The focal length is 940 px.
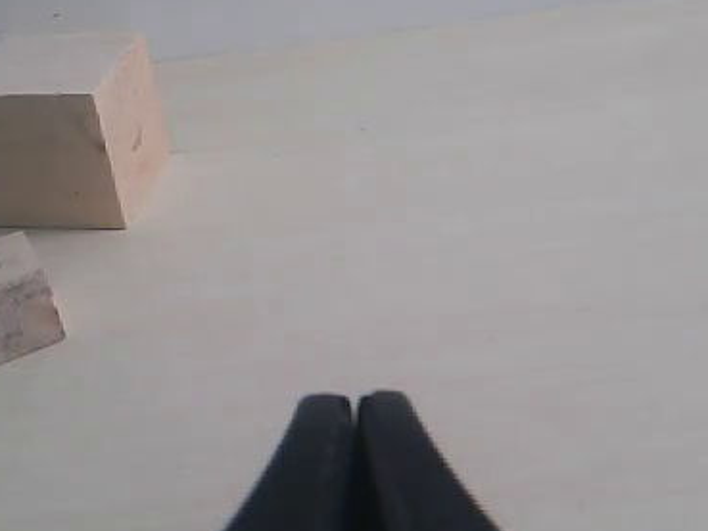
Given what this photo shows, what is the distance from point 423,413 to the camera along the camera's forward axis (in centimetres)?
37.2

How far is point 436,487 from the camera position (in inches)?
3.67

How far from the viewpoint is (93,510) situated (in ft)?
1.135

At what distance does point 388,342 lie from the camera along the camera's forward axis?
15.97 inches

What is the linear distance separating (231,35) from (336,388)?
35.6 centimetres

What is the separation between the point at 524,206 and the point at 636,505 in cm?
18.7

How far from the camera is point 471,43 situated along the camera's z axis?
2.127 feet

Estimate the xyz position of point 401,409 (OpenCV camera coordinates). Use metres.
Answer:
(0.006, 0.017, 0.113)

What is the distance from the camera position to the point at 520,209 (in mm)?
479

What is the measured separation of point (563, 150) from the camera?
0.522m

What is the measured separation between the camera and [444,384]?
383 mm

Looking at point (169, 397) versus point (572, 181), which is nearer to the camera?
point (169, 397)

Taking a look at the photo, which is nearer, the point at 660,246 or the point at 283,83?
the point at 660,246

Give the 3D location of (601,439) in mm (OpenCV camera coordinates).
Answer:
(91, 64, 355)

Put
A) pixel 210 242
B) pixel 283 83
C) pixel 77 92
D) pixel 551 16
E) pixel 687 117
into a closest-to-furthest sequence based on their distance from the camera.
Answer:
pixel 77 92
pixel 210 242
pixel 687 117
pixel 283 83
pixel 551 16

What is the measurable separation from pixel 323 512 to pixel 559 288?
351 millimetres

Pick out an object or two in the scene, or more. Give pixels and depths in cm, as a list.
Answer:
- large wood cube (58, 133): 45.1 cm
- small wood cube (2, 300): 39.1 cm

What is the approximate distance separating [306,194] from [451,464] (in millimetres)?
200
